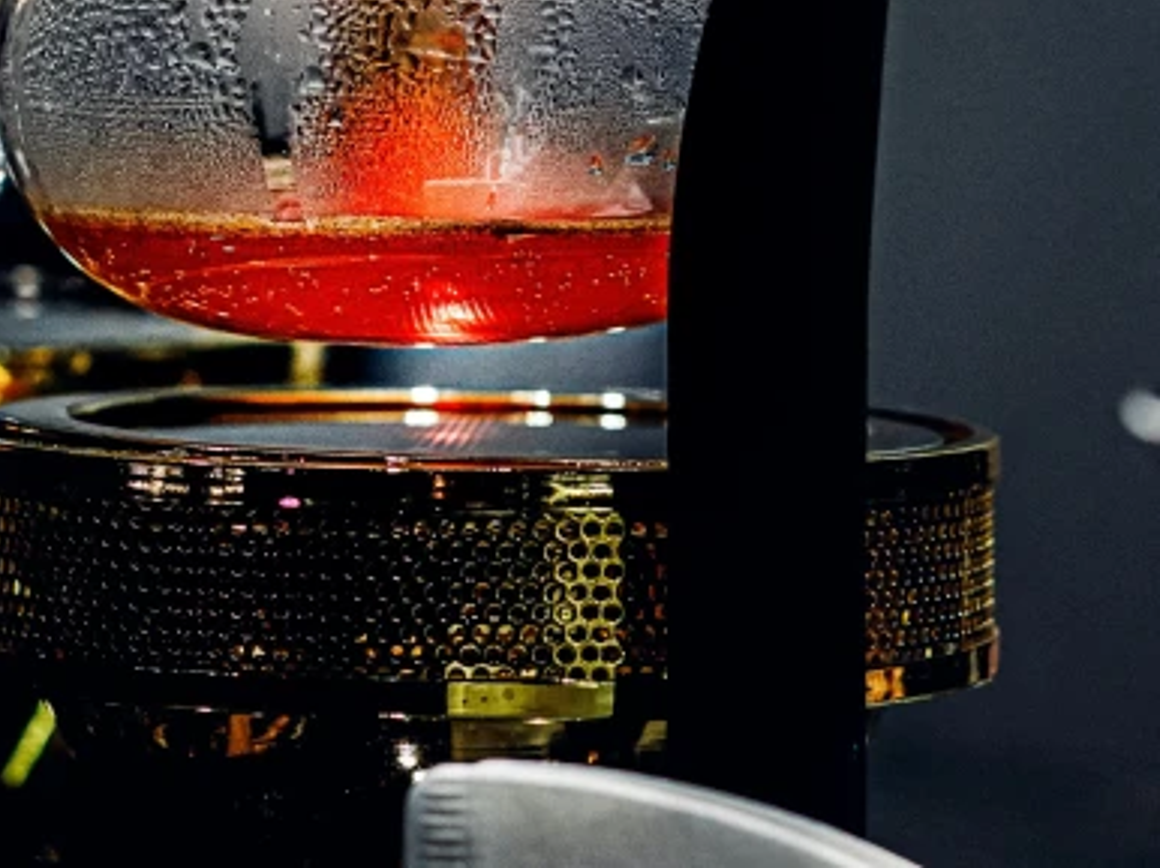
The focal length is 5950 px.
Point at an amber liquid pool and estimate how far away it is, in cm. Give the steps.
Position in the image: (380, 277)
Edge pixels: (73, 259), (662, 283)
Size in pixels = √((662 - 73)² + (283 - 259)²) = 589 px
Actual size ≈ 7.3 cm
Distance = focal length × actual size / size in pixels = 5950 × 7.3 / 589 = 73.7 cm
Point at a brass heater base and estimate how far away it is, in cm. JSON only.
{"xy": [404, 563], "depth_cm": 71.3}
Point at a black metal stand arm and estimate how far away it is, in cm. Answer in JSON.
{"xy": [773, 52], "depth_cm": 69.0}
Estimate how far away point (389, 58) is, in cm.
71.9
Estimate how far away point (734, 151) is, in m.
0.691
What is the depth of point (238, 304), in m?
0.745
